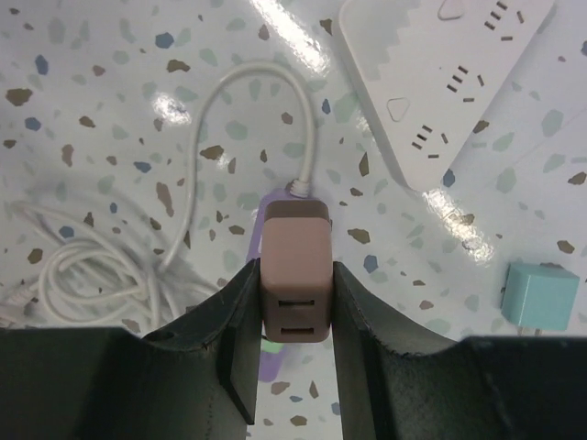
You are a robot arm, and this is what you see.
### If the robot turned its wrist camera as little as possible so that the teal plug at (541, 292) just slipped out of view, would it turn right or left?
left

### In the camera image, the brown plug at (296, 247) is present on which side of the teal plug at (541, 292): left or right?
left

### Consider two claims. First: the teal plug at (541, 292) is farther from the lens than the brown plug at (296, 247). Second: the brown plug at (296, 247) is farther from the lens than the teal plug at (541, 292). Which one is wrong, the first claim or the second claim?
the second claim

